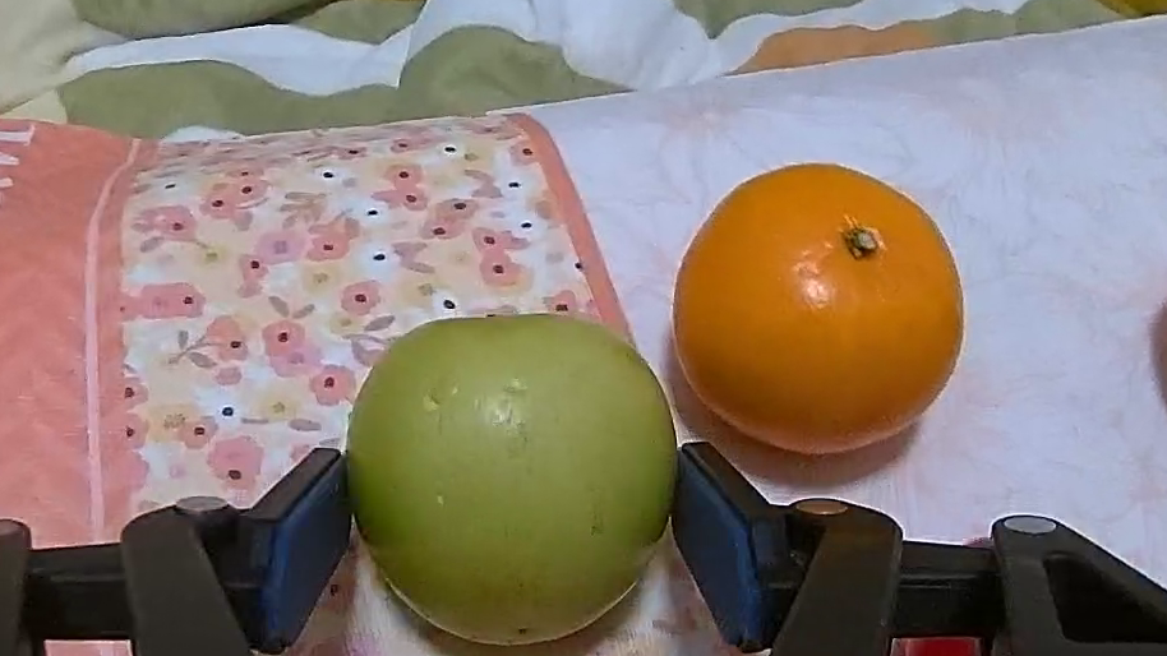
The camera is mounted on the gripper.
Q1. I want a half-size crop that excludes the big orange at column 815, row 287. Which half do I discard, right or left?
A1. Right

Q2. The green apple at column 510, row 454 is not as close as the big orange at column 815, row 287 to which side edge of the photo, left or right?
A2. Right

